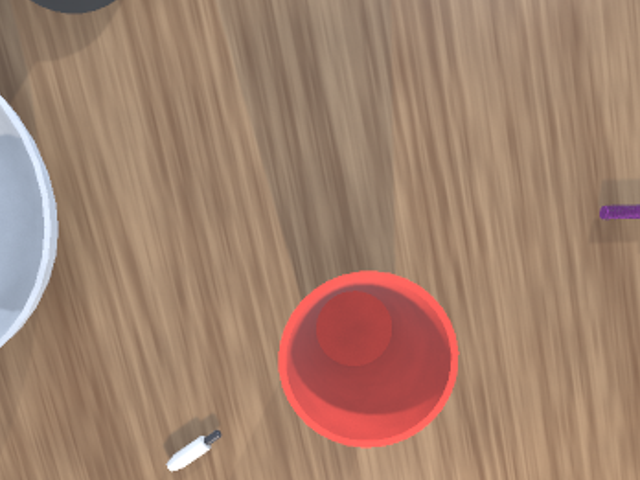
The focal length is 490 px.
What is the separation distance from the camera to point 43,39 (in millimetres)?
304

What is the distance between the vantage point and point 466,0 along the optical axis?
30.3cm

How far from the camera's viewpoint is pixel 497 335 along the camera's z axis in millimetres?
293

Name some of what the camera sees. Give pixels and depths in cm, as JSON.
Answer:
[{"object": "cup", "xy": [368, 359], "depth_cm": 28.9}, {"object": "plug", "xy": [192, 451], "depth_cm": 28.1}]

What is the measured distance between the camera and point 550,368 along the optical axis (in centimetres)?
29.2

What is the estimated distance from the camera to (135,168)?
300mm

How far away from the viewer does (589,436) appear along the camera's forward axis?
11.38 inches

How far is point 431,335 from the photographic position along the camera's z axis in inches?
8.56

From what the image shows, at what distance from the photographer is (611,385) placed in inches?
11.45
